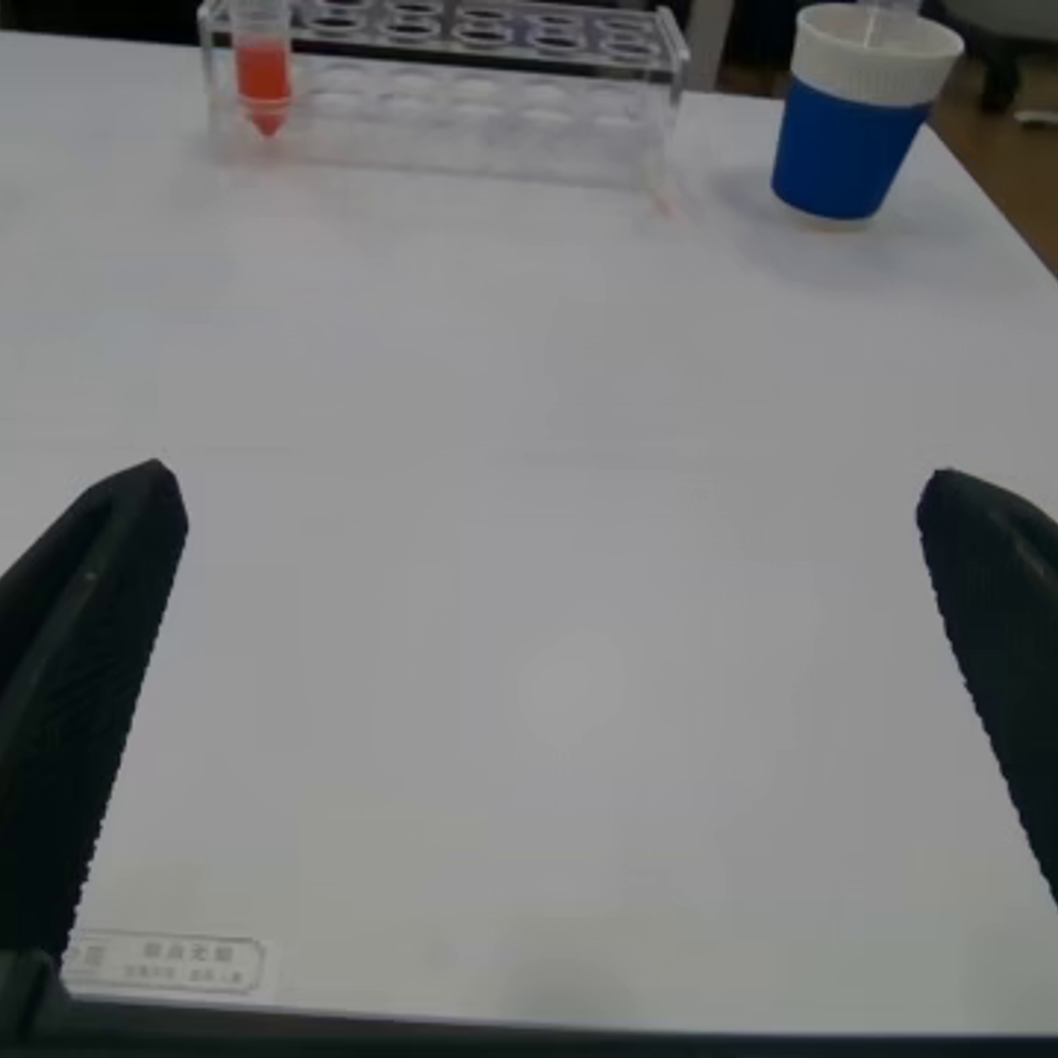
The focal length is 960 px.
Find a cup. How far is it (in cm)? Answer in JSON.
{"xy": [877, 57], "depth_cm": 42.8}
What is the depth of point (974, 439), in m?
0.376
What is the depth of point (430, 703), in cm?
26.7
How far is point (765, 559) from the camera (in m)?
0.319
